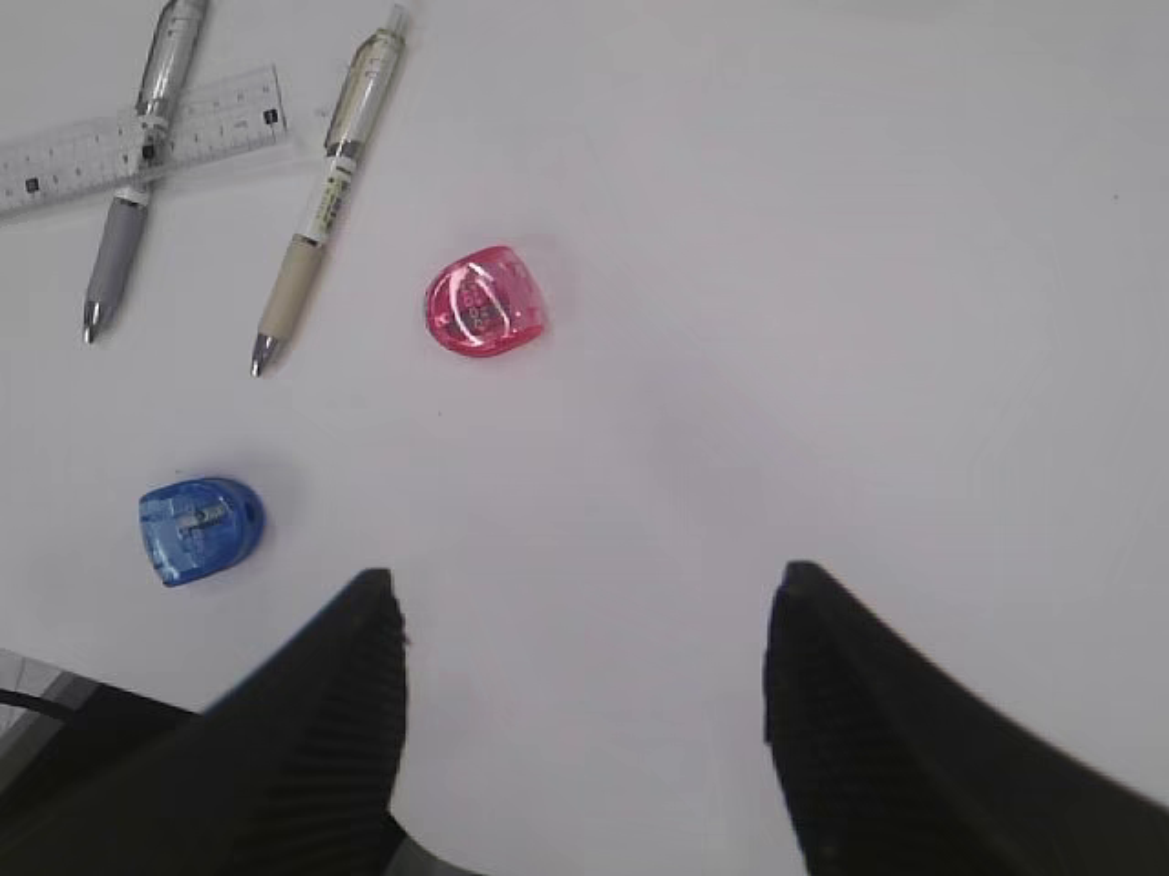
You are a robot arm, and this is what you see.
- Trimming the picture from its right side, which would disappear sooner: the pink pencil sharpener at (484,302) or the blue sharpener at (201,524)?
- The pink pencil sharpener.
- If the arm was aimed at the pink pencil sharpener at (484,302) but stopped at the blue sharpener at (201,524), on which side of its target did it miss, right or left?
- Left.
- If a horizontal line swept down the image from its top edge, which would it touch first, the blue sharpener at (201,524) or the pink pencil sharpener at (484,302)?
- The pink pencil sharpener.
